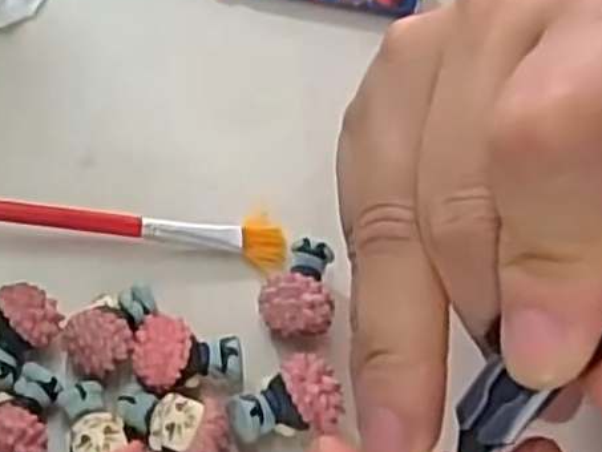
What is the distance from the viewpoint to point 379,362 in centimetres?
15.9

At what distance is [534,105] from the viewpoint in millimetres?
134

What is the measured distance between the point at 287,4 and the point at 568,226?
0.678ft

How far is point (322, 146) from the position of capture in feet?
0.935

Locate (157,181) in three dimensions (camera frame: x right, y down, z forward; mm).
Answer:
(-46, -14, 277)

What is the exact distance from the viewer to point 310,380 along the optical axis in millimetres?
236

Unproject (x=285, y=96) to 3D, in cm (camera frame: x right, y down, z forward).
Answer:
(-0.6, -4.4, 29.6)

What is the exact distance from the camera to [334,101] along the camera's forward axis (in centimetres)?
29.3

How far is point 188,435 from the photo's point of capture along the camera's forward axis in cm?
22.1

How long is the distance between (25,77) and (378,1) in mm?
132

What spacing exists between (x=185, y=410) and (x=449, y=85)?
10.9 centimetres

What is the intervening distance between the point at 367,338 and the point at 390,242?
17mm

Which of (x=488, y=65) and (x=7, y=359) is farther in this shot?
(x=7, y=359)

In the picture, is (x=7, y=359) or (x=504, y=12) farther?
(x=7, y=359)

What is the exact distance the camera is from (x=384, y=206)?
161mm

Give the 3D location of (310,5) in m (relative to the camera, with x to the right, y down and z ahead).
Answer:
(0.003, -0.081, 0.324)

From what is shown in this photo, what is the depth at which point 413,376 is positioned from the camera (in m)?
0.156

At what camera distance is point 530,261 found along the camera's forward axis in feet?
0.468

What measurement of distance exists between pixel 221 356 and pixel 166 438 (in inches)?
1.09

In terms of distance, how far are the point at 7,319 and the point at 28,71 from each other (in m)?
0.108
